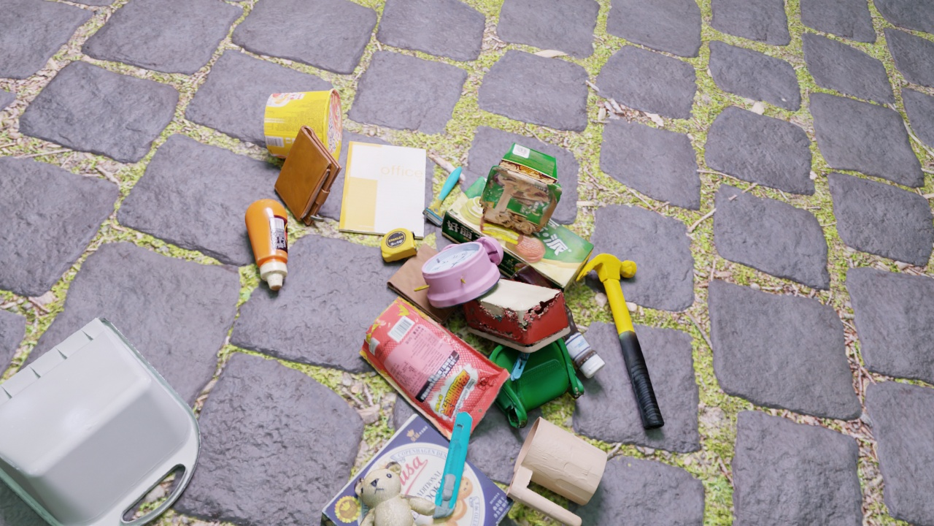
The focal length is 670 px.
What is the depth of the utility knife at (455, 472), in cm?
88.5
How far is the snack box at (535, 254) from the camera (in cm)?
114.0
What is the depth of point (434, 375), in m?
0.93
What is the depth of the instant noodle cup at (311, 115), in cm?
116.5
